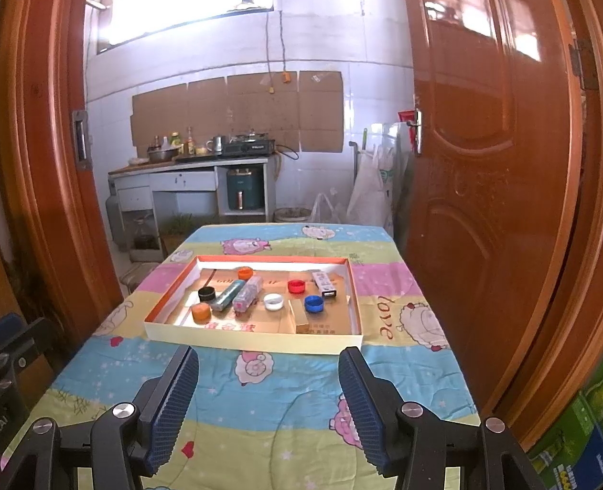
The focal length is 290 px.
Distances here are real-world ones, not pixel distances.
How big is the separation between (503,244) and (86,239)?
2.731 ft

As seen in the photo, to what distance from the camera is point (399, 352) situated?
358mm

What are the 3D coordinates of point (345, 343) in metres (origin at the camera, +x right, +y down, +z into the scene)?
(0.056, 0.120, 0.348)

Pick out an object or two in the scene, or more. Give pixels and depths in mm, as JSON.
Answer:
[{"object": "small white box", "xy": [324, 283], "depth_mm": 493}, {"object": "shallow box tray", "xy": [247, 341], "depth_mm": 356}, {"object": "pink-capped tube", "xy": [247, 294], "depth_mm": 454}, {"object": "bright cartoon-sheep quilt", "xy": [266, 425], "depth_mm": 256}, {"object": "kitchen counter", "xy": [189, 165], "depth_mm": 1780}]

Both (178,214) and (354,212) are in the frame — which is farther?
(178,214)

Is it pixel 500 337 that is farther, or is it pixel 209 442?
pixel 500 337

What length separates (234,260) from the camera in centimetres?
56.6

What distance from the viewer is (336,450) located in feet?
0.751

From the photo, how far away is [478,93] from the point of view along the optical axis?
0.601m

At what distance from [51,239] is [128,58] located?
105.04 inches

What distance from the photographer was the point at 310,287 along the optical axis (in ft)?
1.669

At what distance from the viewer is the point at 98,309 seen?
0.399 m

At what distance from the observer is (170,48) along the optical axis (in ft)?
6.365

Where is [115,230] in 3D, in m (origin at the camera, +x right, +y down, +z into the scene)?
(-1.572, -0.160, 2.161)

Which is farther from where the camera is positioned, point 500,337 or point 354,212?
point 354,212

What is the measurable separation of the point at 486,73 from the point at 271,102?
1.851 meters

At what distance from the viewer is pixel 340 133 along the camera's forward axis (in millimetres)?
2188

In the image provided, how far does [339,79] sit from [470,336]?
80.32 inches
